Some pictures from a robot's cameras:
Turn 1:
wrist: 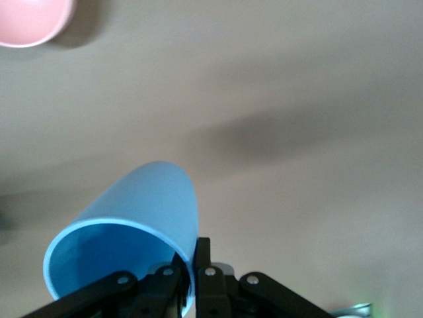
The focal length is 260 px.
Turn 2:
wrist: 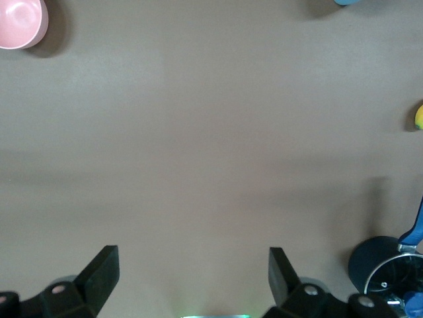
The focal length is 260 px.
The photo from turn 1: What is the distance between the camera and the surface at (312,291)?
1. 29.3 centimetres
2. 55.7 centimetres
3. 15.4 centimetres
2.
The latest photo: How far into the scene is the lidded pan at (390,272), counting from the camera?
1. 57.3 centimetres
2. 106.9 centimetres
1.
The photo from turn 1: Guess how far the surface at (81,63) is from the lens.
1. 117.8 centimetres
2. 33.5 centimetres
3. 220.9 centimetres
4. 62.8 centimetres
2.
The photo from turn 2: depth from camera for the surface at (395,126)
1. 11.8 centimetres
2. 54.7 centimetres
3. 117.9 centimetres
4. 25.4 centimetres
2.
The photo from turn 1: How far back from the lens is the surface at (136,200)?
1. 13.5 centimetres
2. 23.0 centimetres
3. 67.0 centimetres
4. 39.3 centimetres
1.
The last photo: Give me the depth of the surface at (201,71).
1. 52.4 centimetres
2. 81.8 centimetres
1.
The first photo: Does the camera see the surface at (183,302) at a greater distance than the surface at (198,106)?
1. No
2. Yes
1.
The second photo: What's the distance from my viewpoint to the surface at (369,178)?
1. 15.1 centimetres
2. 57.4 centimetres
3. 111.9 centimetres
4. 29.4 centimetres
2.
